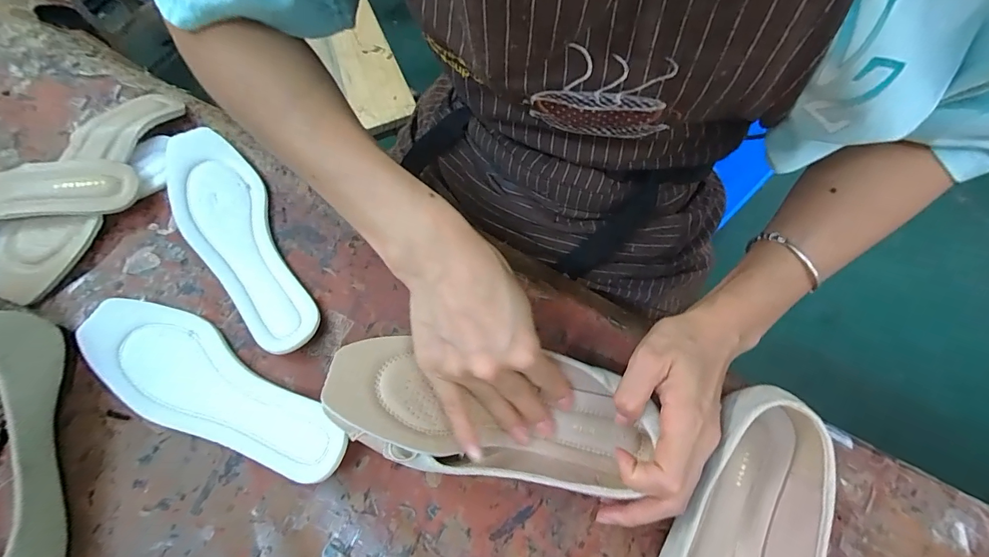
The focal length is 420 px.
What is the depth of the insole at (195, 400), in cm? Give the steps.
Edges: (96, 307), (327, 479)
Real size parallel to the image plane ≈ 21.6 cm
Size in the image = √((327 − 96)² + (479 − 307)²) = 288 px
Distance = focal length × real size ÷ size in the image = 420 × 21.6 ÷ 288 = 31.5 cm
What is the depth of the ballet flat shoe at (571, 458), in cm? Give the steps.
Edges: (322, 389), (656, 438)
Real size parallel to the image plane ≈ 21.9 cm
Size in the image = √((656 − 322)² + (438 − 389)²) = 338 px
Distance = focal length × real size ÷ size in the image = 420 × 21.9 ÷ 338 = 27.2 cm
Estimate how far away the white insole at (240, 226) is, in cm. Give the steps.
Edges: (188, 130), (284, 354)
Real size parallel to the image plane ≈ 21.0 cm
Size in the image = √((284 − 188)² + (354 − 130)²) = 244 px
Distance = focal length × real size ÷ size in the image = 420 × 21.0 ÷ 244 = 36.1 cm
